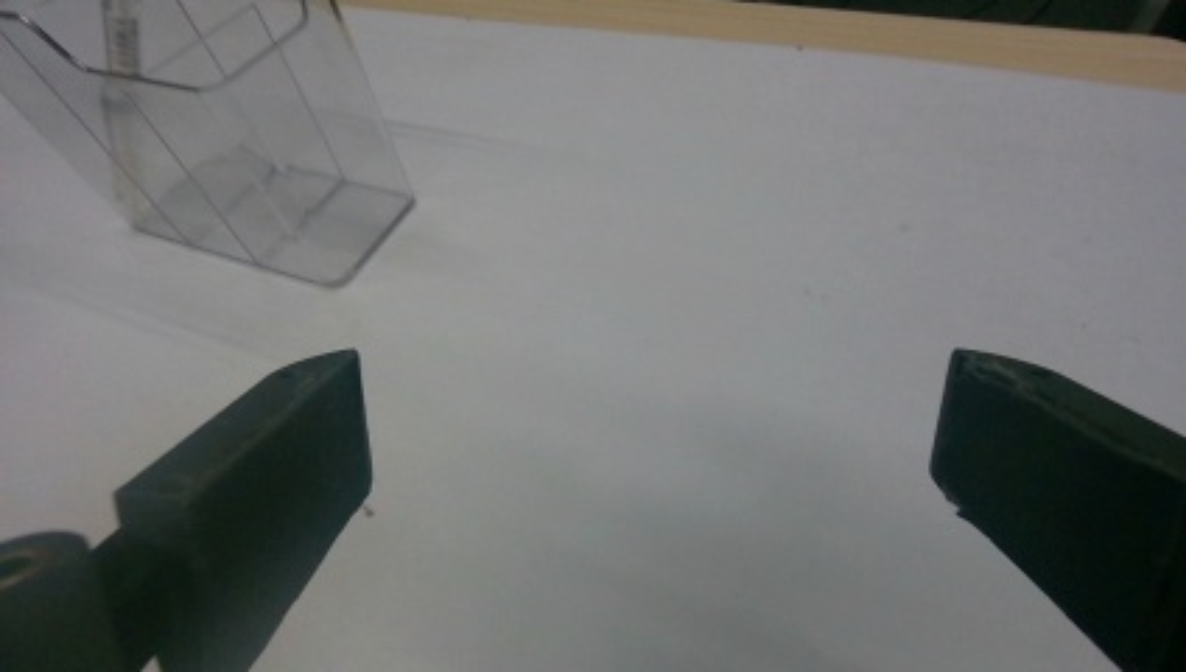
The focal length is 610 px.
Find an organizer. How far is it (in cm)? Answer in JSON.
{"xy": [199, 99], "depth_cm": 17.2}
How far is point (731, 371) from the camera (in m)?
0.197
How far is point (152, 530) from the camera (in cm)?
5.7
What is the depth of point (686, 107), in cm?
29.0
